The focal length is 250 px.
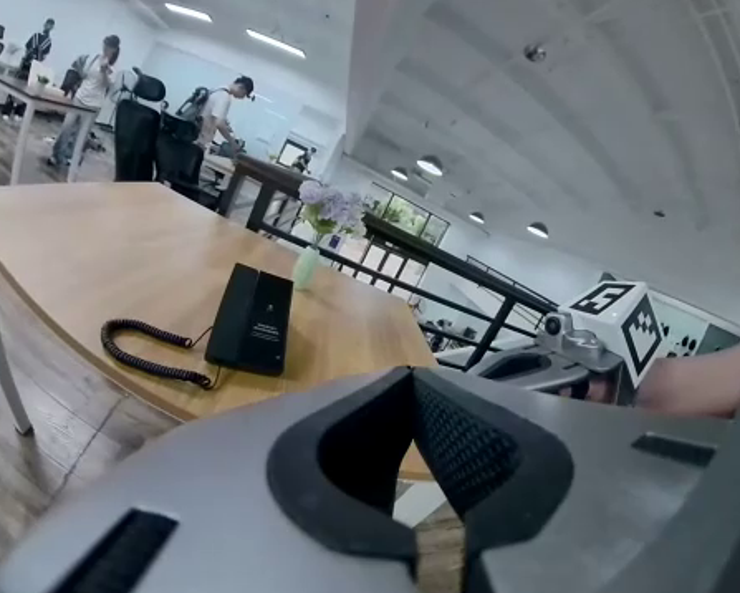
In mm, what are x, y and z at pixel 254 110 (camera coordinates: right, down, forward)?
(-2359, -3391, 3822)

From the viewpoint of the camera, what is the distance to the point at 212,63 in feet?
10.21

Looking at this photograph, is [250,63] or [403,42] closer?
[403,42]

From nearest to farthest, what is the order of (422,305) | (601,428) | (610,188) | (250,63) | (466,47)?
(601,428), (466,47), (610,188), (250,63), (422,305)

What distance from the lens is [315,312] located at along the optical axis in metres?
0.65

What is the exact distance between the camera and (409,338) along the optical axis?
0.76 metres

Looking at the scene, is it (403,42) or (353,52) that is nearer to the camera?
(353,52)

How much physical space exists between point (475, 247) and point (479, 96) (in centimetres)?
415.7

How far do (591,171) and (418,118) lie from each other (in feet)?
11.15

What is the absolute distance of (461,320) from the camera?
22.110 ft

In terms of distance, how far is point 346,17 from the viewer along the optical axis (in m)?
2.20

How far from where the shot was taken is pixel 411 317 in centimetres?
93.7

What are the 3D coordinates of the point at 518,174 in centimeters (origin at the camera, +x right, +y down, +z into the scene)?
(297.6, -239.1, 405.7)

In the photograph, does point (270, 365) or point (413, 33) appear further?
point (413, 33)

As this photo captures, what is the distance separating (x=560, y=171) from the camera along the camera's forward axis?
3316 millimetres

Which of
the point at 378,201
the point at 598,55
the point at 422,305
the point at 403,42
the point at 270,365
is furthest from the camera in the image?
the point at 422,305

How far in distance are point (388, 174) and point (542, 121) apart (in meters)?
3.91

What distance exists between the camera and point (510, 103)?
8.483 ft

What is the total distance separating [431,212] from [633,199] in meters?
4.52

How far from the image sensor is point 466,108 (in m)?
3.15

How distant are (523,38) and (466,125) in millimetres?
2035

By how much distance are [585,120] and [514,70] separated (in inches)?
48.73

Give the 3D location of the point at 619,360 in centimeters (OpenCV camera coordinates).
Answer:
(18.8, 6.0, 13.9)
